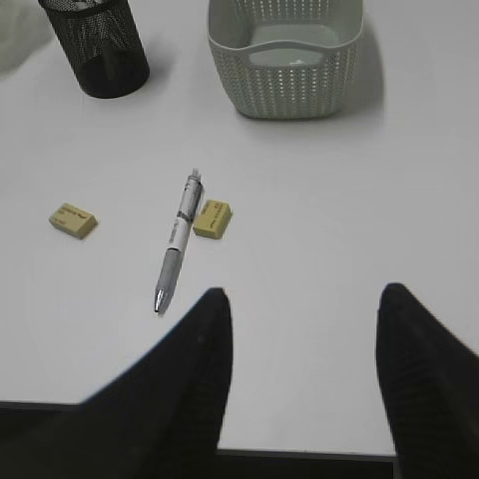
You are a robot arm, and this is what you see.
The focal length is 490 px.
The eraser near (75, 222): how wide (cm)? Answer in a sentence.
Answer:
A grasp on the eraser near (75, 222) requires a jaw opening of about 2.2 cm.
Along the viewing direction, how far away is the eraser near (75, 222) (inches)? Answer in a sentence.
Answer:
The camera is separated from the eraser near (75, 222) by 16.1 in.
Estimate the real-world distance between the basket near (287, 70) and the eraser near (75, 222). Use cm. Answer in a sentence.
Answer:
The basket near (287, 70) and the eraser near (75, 222) are 22.3 cm apart.
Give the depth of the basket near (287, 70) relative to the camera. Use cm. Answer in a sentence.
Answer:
The camera sees the basket near (287, 70) at a depth of 43.8 cm.
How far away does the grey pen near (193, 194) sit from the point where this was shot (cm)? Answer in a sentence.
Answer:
The camera is separated from the grey pen near (193, 194) by 42.8 cm.
